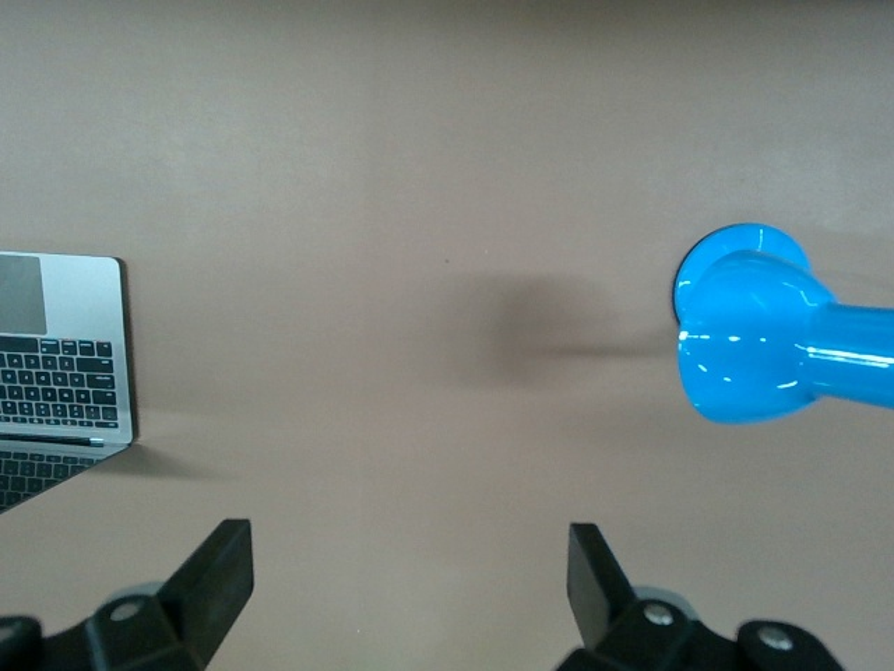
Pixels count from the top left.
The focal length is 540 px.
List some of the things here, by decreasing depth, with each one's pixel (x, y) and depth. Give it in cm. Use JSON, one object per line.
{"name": "silver laptop", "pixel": [66, 397], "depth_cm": 60.0}
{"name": "blue glossy vase", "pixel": [760, 338], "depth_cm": 32.6}

